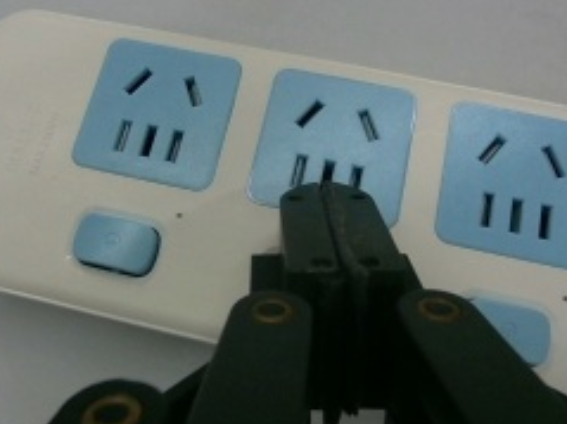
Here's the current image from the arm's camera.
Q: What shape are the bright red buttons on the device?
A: The buttons are blue, not red; they're rounded rectangles.
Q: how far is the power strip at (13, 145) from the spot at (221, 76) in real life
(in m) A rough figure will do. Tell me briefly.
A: ~0.05 meters
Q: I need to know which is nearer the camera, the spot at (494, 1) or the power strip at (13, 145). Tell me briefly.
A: The power strip at (13, 145), it seems.
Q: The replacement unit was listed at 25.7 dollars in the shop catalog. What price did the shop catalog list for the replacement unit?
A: 25.7 dollars
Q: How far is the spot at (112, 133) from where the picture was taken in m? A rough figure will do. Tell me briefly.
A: 0.12 meters from the camera.
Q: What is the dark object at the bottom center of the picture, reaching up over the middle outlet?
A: It is a black robotic gripper.
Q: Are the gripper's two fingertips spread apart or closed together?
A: Closed together
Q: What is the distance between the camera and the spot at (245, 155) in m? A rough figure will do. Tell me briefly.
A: Somewhere near 0.12 meters.
